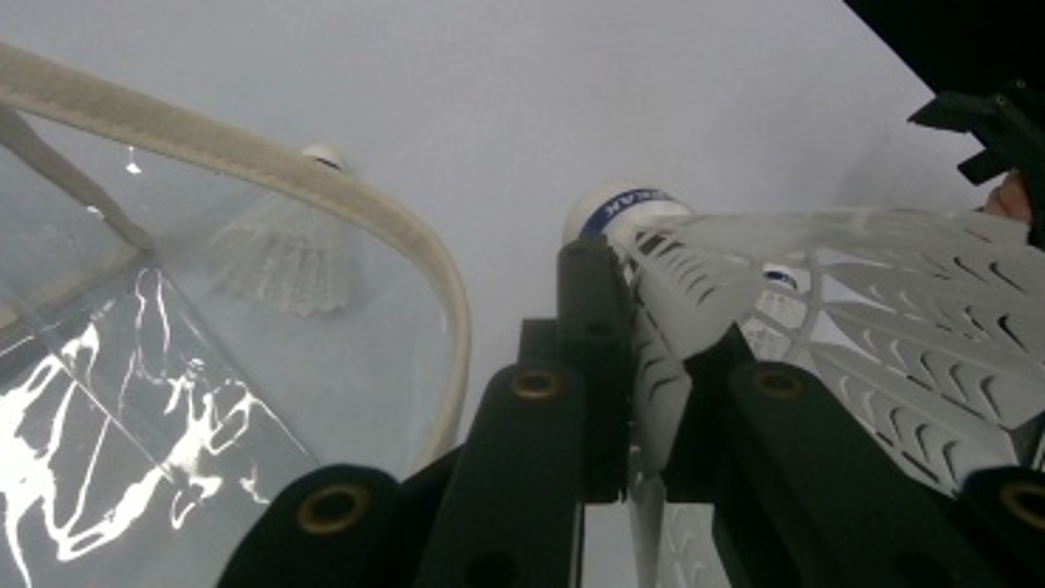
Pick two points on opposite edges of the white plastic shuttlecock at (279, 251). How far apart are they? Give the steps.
Actual span ≈ 6.3 cm
Opposite edges: (224, 232), (352, 277)
Span in pixels = √((352 − 224)² + (277 − 232)²) = 136 px
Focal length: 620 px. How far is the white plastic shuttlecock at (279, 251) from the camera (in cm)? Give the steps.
Distance = focal length × actual span ÷ span in pixels = 620 × 6.3 ÷ 136 = 28.7 cm
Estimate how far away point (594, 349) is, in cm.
8.2
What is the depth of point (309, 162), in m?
0.15
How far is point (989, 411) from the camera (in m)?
0.13
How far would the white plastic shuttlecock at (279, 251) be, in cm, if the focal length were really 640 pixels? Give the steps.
Distance = focal length × actual span ÷ span in pixels = 640 × 6.3 ÷ 136 = 29.6 cm
